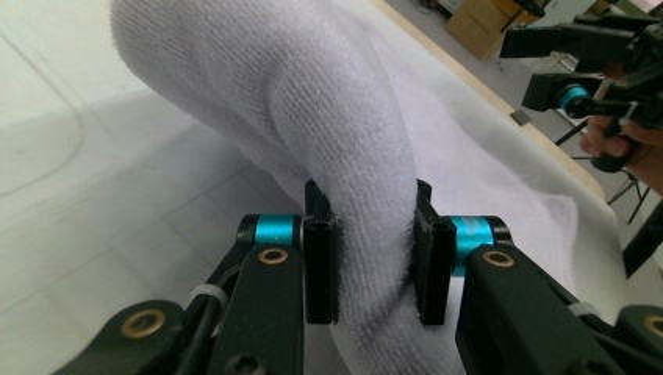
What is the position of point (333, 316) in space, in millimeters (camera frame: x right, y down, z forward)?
(1, 31, 82)

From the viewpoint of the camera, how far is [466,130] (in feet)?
0.956

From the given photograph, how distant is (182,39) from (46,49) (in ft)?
0.349

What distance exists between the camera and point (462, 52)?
2.677 m

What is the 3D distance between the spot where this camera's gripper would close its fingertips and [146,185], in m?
0.082

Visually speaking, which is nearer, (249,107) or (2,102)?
(249,107)

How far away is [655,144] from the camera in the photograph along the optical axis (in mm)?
239

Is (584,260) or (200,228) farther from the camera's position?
(584,260)

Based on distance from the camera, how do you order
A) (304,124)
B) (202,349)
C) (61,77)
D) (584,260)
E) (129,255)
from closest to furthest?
1. (202,349)
2. (304,124)
3. (129,255)
4. (61,77)
5. (584,260)

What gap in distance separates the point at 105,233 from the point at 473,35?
122.55 inches

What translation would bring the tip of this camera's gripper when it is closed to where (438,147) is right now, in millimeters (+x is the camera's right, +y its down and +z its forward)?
(54, -31, 89)

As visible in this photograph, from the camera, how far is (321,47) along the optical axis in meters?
0.085

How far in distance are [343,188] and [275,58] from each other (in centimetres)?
3.6

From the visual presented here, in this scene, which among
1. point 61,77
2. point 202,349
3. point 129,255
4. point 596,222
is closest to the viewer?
point 202,349

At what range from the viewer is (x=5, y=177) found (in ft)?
0.356

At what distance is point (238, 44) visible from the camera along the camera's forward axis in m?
0.082

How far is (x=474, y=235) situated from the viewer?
0.265 ft

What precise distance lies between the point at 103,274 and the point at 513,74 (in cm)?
350.9

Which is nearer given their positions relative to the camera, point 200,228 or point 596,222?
point 200,228

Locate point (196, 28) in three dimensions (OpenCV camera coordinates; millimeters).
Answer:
(-33, -39, 83)

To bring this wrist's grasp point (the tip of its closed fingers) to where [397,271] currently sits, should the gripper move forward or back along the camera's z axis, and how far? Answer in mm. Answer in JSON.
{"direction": "back", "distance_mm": 31}

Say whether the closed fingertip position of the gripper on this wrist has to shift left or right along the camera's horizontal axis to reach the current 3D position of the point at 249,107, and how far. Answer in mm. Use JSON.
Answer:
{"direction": "left", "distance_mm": 31}

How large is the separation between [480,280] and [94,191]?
125mm

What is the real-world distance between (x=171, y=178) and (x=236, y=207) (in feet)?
0.091

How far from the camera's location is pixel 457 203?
179 millimetres

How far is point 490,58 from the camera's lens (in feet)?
9.635

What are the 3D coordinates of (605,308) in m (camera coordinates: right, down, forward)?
(0.183, 0.081, 0.225)
